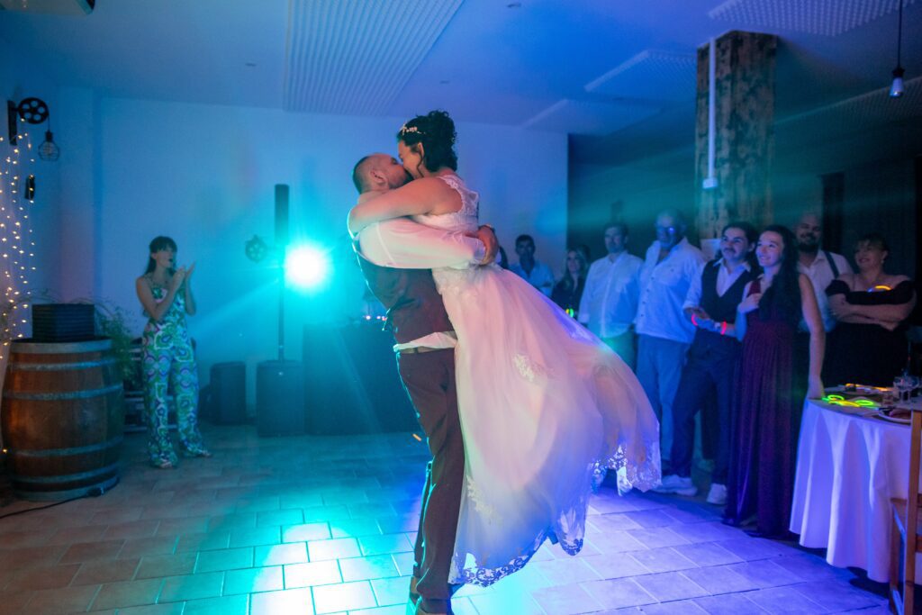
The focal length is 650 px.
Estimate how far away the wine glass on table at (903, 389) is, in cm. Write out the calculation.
Edge pixels: (905, 372), (905, 401)
Physical size ≈ 11.7 cm
Apparent size = 401 - 372 = 29 px
Depth = focal length · physical size / apparent size = 650 · 11.7 / 29 = 262.2 cm
